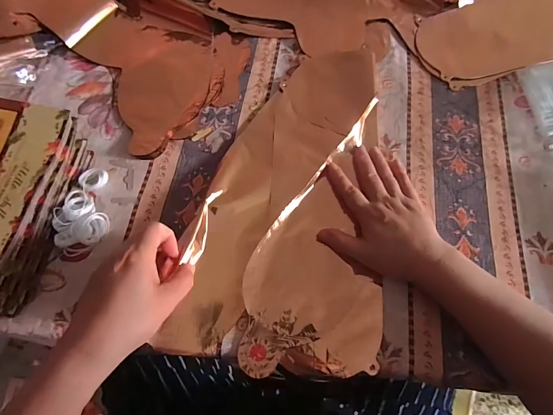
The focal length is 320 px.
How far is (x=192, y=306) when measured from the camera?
12.81 inches

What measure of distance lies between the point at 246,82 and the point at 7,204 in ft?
1.007

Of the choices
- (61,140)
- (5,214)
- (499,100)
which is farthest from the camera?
(499,100)

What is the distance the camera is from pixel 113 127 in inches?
16.02

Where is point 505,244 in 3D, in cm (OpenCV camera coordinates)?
(25.7, 4.1, 35.9)

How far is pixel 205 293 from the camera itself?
0.332 m

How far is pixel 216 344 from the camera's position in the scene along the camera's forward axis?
319 millimetres

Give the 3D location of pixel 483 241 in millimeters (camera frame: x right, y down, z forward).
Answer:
(233, 38, 360)

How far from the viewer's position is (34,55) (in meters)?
0.416

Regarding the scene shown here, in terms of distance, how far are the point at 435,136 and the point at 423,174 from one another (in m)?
0.061

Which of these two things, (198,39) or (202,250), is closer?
(202,250)

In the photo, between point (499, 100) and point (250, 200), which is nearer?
point (250, 200)

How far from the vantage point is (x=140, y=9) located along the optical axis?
0.470m

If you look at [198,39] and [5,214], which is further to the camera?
[198,39]

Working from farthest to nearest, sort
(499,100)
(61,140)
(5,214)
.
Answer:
1. (499,100)
2. (61,140)
3. (5,214)

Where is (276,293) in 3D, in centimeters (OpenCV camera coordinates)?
(0.0, 9.0, 33.7)

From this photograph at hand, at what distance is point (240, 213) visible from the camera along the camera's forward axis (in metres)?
0.359

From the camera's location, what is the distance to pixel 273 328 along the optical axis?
32.4 centimetres

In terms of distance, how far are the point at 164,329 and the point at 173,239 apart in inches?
3.43

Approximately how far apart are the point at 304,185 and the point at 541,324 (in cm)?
25.6

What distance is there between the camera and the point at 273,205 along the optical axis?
368mm

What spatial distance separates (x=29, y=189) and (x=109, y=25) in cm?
27.9

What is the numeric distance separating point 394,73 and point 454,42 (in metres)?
0.102
